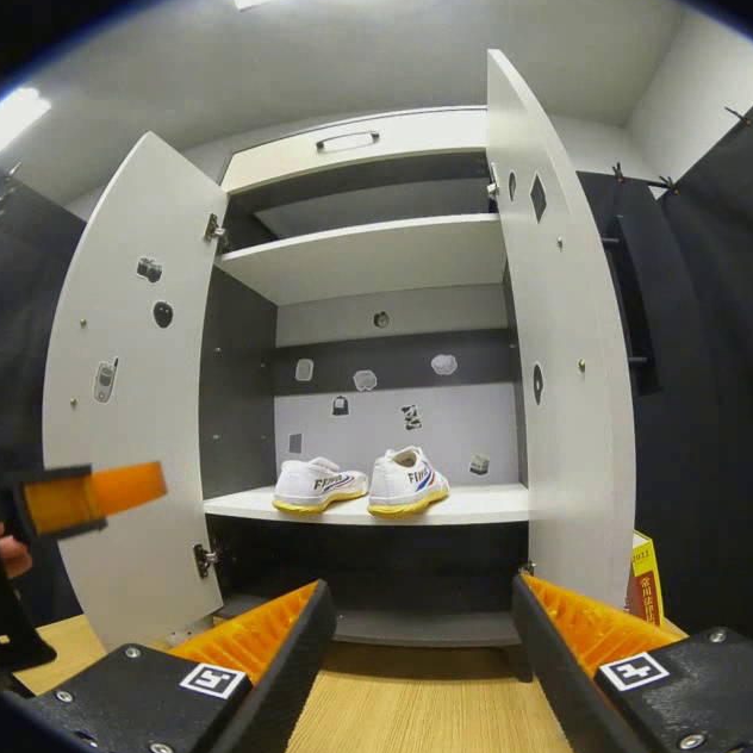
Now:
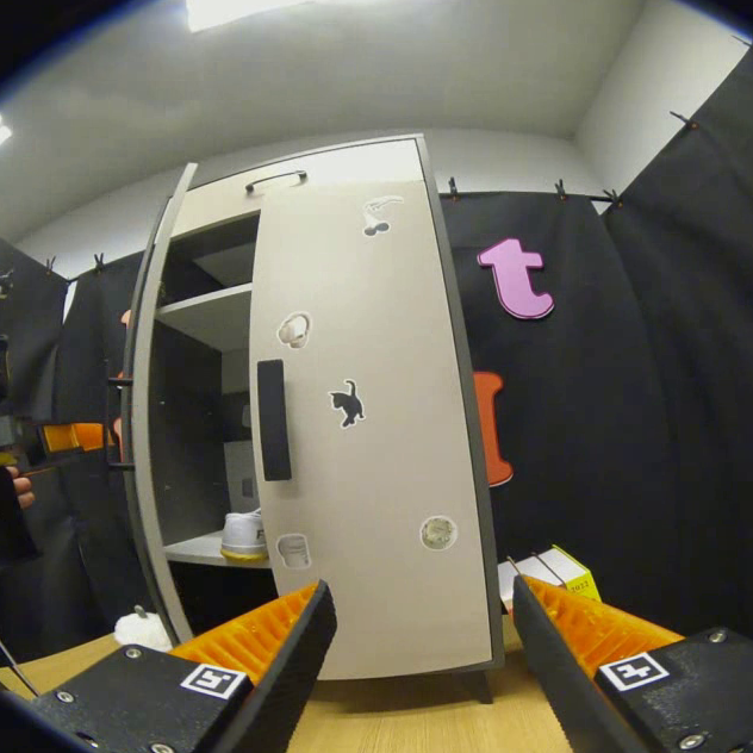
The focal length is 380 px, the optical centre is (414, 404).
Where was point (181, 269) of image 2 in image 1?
[245, 219]
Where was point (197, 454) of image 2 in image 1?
[247, 405]
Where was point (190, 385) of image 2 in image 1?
[244, 336]
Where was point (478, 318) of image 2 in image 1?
hidden
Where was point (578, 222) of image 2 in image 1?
[635, 205]
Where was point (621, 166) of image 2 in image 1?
[676, 155]
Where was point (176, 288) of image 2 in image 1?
[238, 237]
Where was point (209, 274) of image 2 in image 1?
[266, 227]
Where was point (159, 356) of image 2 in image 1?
[215, 304]
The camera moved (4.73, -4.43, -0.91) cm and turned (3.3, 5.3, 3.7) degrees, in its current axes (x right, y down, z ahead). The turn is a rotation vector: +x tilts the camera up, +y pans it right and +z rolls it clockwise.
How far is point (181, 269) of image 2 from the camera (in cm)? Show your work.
In image 1: (245, 219)
Lens distortion: too large to triangulate
Depth ~ 60.2 cm
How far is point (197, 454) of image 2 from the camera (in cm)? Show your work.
In image 1: (247, 405)
Lens distortion: too large to triangulate
Depth ~ 64.4 cm
